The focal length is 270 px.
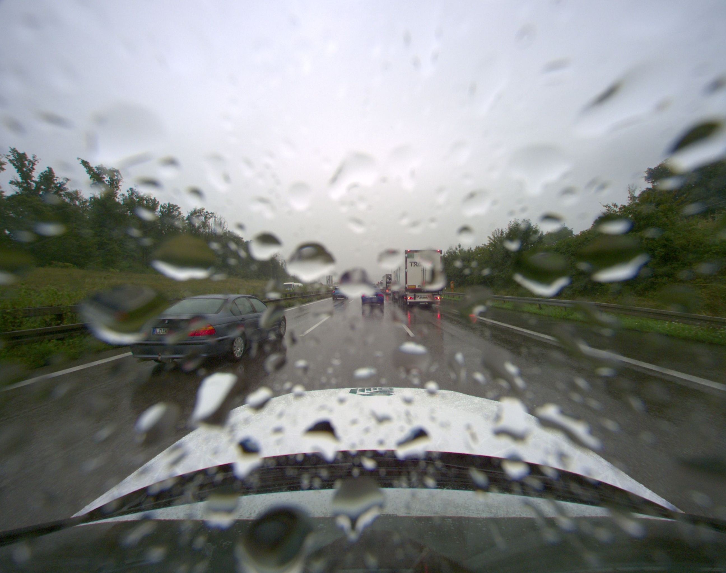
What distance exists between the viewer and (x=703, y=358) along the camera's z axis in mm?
7252

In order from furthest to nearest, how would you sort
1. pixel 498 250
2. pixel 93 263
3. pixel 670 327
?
pixel 93 263 > pixel 498 250 > pixel 670 327

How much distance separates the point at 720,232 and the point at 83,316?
2172 cm

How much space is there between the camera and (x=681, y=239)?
11867 millimetres

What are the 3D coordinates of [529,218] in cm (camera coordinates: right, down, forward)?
(1529, -619, 2580)

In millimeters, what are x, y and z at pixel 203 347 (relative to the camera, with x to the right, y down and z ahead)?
(-2835, 1072, 4691)

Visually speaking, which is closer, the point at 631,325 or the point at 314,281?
the point at 631,325

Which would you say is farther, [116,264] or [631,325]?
[116,264]

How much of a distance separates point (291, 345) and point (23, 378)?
4969 mm

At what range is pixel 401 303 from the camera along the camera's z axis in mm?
19046

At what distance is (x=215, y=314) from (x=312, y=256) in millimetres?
48679

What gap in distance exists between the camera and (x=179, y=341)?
4.61 metres

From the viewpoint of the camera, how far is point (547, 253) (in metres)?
19.4

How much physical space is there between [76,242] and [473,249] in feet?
204

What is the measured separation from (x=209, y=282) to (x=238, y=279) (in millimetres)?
18498

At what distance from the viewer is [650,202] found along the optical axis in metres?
13.9

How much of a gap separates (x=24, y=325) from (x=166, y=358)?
13.5 feet

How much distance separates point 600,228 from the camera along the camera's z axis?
1656 centimetres

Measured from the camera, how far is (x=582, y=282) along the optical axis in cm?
1598

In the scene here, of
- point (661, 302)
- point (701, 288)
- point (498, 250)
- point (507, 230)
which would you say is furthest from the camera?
point (498, 250)

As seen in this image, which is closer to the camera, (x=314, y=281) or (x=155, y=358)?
(x=155, y=358)

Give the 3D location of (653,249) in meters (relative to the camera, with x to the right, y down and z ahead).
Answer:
(13.75, -1.71, 13.10)

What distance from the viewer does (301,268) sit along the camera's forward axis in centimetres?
5247
